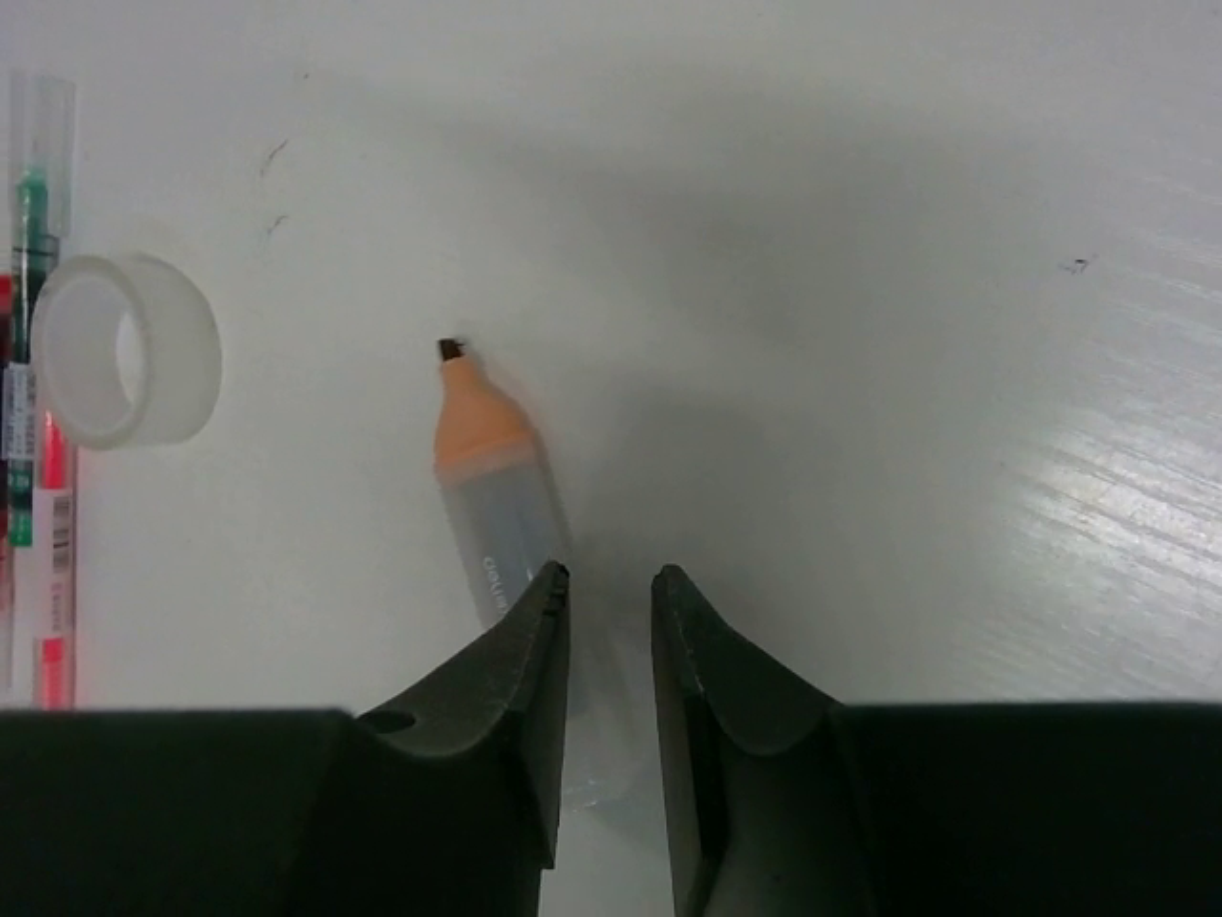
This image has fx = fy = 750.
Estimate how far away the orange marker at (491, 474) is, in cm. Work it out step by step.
Actual span ≈ 2.2 cm
Edge pixels: (443, 489), (540, 460)
Span in pixels = √((540 − 443)² + (489 − 460)²) = 101 px
Distance from the camera = focal length × actual span / span in pixels = 750 × 2.2 / 101 = 16.3 cm
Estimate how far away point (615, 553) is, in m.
0.159
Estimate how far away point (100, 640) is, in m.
0.232
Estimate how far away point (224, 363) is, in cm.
19.8
